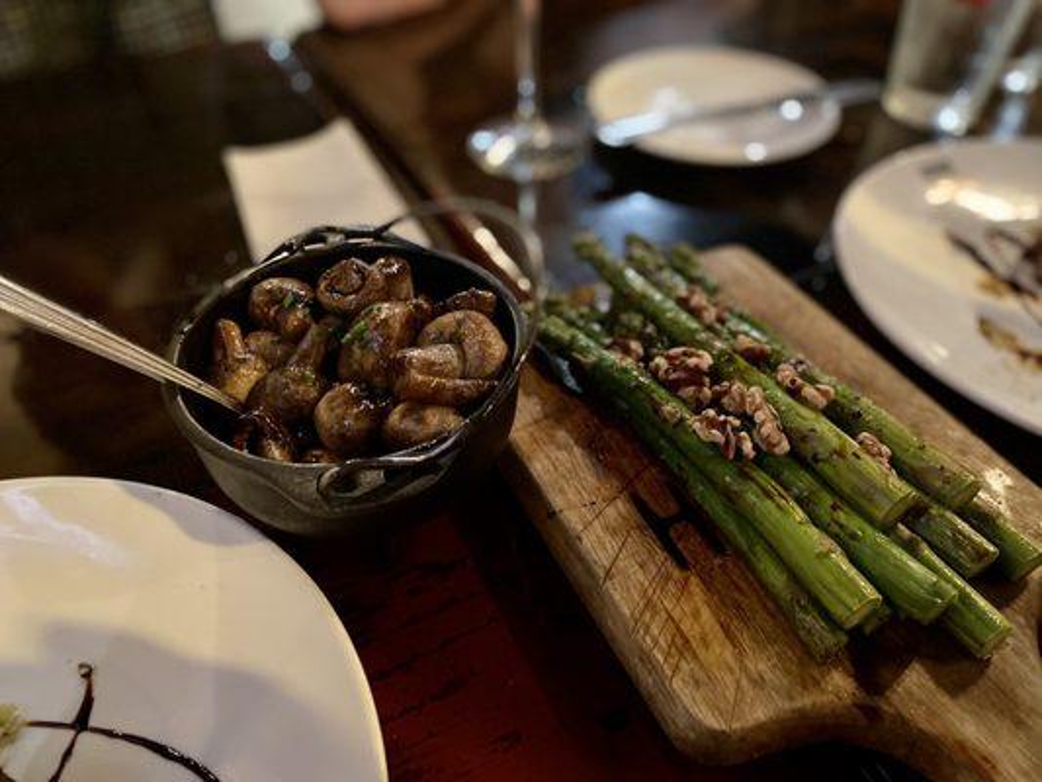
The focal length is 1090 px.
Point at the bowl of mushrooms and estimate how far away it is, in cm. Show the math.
Pixel: (352, 380)
Opposite edges: (176, 423), (528, 329)
Size in the image = √((528 − 176)² + (423 − 329)²) = 364 px
Actual size ≈ 12.1 cm
Distance = focal length × actual size ÷ size in the image = 1090 × 12.1 ÷ 364 = 36.2 cm
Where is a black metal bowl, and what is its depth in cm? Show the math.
Pixel: (368, 474)
Opposite edges: (200, 454), (528, 333)
Size in the image = √((528 − 200)² + (454 − 333)²) = 350 px
Actual size ≈ 11.0 cm
Distance = focal length × actual size ÷ size in the image = 1090 × 11.0 ÷ 350 = 34.3 cm
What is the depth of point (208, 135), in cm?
68.6
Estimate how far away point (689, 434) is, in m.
0.379
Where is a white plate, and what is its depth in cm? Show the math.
Pixel: (714, 90)
Opposite edges: (591, 83), (837, 124)
Size in the image = √((837 − 591)² + (124 − 83)²) = 249 px
Actual size ≈ 16.1 cm
Distance = focal length × actual size ÷ size in the image = 1090 × 16.1 ÷ 249 = 70.5 cm
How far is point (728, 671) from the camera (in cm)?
34.0
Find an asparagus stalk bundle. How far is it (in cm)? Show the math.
Pixel: (781, 481)
Opposite edges: (577, 247), (992, 650)
Size in the image = √((992 − 577)² + (650 − 247)²) = 578 px
Actual size ≈ 19.2 cm
Distance = focal length × actual size ÷ size in the image = 1090 × 19.2 ÷ 578 = 36.2 cm
